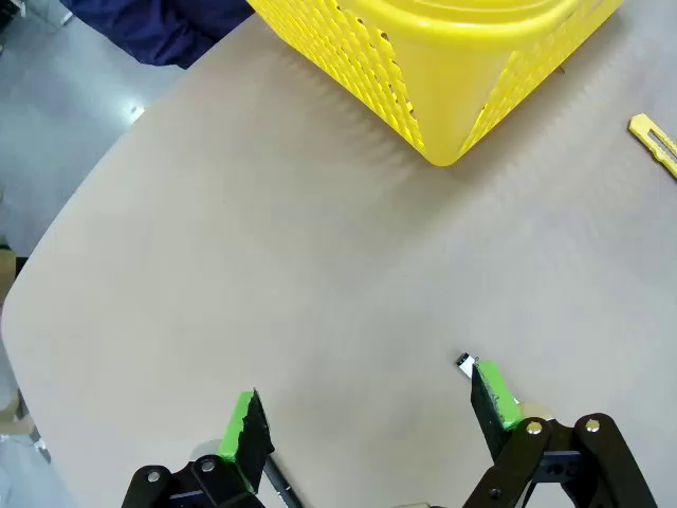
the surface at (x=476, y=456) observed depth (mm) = 219
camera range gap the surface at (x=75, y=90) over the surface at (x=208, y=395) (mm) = 1327
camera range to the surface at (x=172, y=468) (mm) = 258
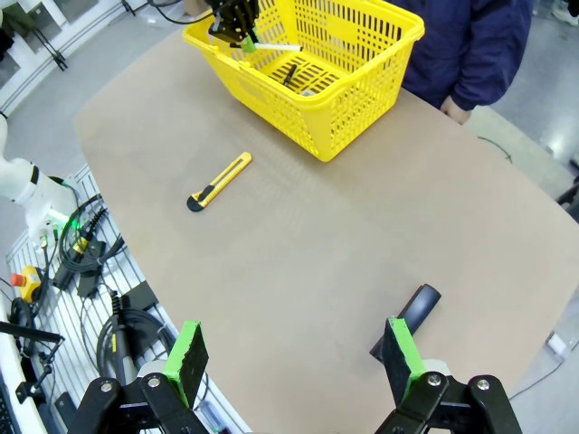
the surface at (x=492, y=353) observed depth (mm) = 378
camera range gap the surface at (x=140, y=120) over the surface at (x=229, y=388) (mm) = 273
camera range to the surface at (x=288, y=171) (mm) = 559
